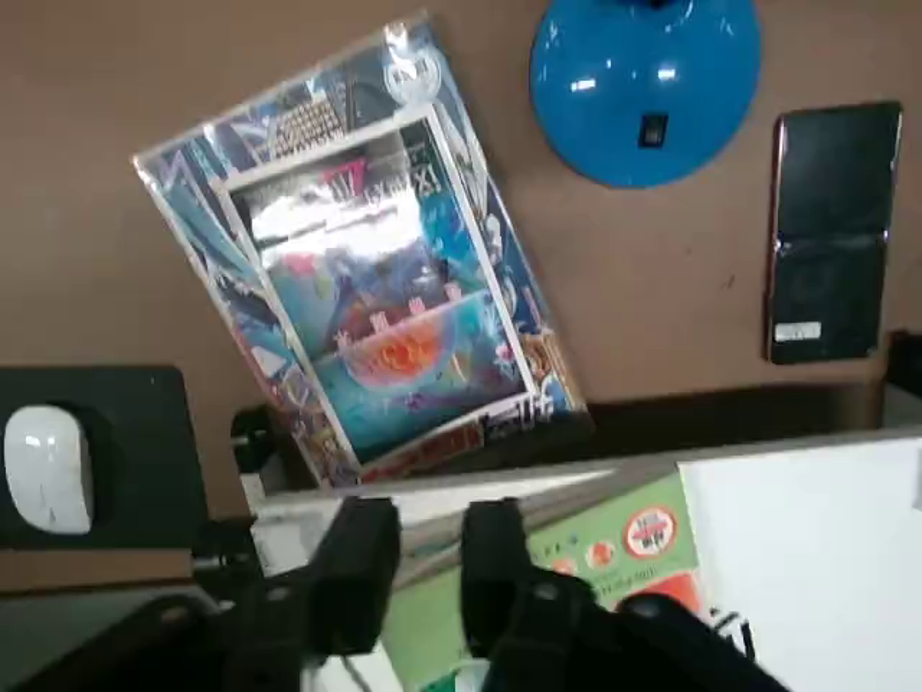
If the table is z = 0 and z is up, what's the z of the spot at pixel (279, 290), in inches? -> The spot at pixel (279, 290) is 1.8 in above the table.
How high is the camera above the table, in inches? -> The lens's height over the table is 15.2 in.
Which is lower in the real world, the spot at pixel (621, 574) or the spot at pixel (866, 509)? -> Of the spot at pixel (621, 574) and the spot at pixel (866, 509), the spot at pixel (866, 509) is lower.
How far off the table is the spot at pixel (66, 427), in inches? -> Relative to the table, the height of the spot at pixel (66, 427) is 0.6 in.
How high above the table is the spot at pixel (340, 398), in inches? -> The spot at pixel (340, 398) is 1.6 in above the table.
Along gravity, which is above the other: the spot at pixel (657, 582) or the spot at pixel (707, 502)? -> The one that's higher is the spot at pixel (657, 582).
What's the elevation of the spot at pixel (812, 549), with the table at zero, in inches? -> The spot at pixel (812, 549) is 4.5 in above the table.
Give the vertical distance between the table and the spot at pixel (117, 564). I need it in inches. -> The spot at pixel (117, 564) is 0.0 in above the table.
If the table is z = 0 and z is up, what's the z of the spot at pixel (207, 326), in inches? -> Relative to the table, the height of the spot at pixel (207, 326) is 0.0 in.
